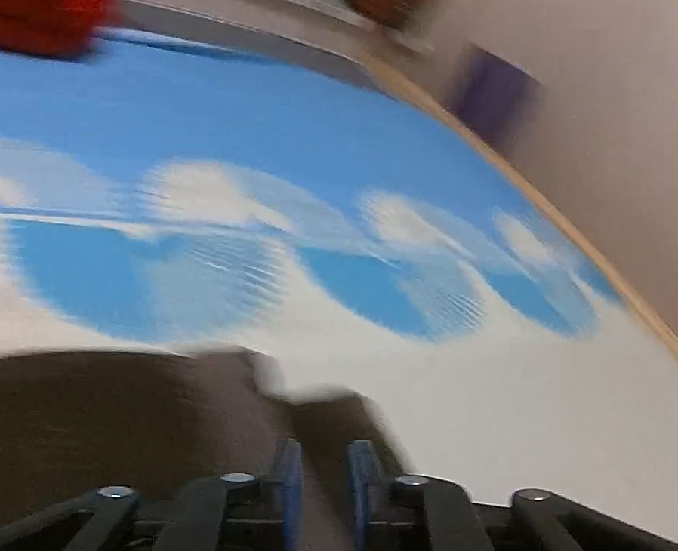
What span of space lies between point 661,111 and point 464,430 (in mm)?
1167

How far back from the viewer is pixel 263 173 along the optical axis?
73.3 cm

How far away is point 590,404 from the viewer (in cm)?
64.1

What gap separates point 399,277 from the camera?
0.67m

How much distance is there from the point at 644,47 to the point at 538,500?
5.064ft

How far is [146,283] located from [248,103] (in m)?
0.55

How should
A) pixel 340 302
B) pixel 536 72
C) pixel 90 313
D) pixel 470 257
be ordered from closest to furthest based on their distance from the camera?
pixel 90 313 → pixel 340 302 → pixel 470 257 → pixel 536 72

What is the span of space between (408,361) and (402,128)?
2.514ft

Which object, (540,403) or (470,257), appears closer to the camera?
(540,403)

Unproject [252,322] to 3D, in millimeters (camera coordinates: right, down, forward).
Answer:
(-76, 41, 488)

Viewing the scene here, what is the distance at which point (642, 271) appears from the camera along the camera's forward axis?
1.27 m

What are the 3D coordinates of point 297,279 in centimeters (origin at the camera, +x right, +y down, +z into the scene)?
(-4.2, 0.4, 57.3)

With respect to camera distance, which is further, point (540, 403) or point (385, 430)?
point (540, 403)

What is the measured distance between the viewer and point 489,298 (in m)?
0.74

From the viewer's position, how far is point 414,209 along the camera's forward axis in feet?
2.82

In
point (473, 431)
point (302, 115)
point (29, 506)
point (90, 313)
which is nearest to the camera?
point (29, 506)

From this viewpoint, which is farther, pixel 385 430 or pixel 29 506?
pixel 385 430

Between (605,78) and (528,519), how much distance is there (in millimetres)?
1559

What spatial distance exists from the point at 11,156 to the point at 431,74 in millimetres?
1370

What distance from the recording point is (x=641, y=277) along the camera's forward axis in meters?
1.28

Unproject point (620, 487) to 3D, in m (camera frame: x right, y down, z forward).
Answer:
(0.311, 0.226, 0.530)

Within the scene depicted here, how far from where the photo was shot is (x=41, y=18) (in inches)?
27.49

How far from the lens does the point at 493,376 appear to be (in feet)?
1.95
